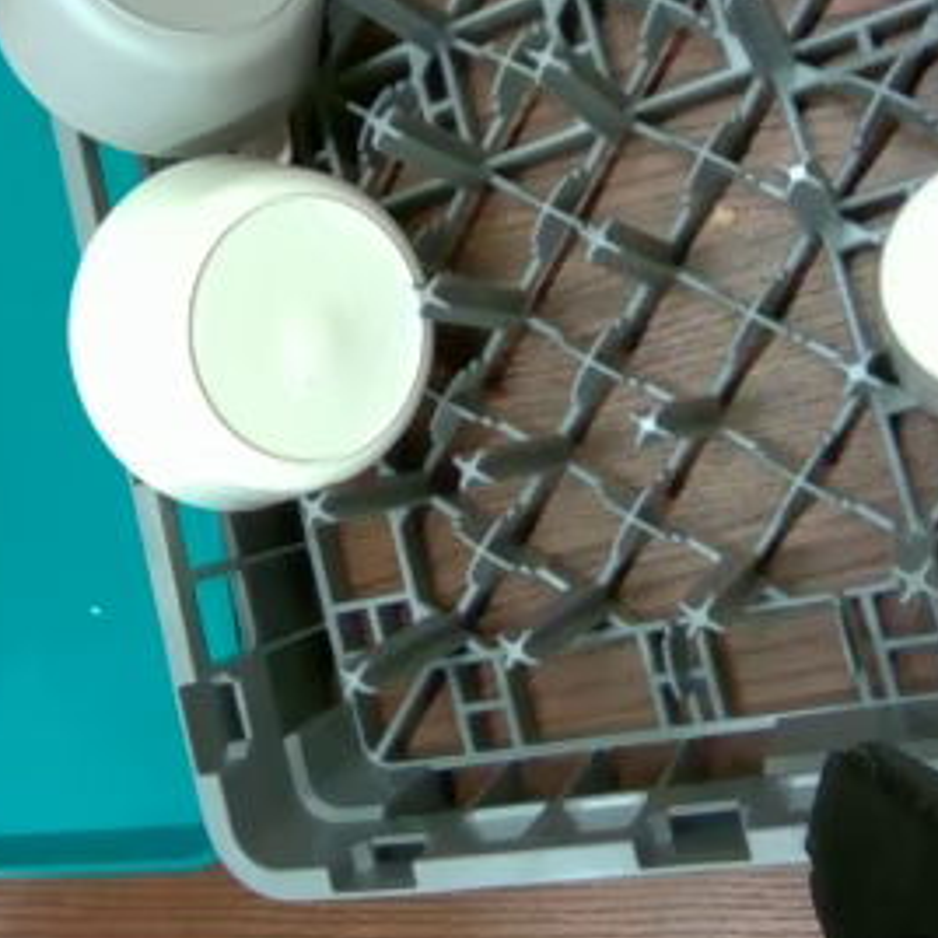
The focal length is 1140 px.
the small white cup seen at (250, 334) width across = 11.0 cm
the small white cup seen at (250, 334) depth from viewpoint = 33.4 cm
